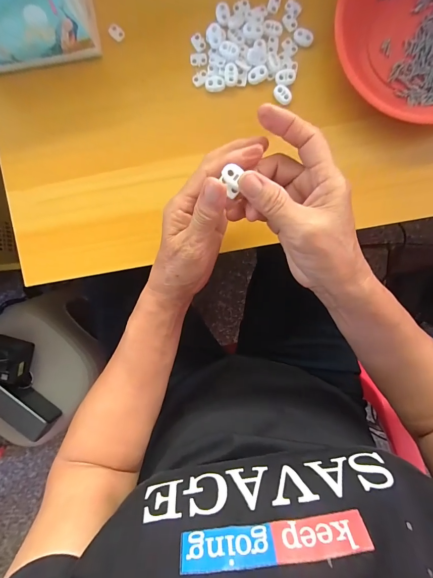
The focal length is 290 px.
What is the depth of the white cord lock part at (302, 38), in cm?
32.3
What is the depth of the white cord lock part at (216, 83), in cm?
32.5
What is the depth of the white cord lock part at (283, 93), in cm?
32.5
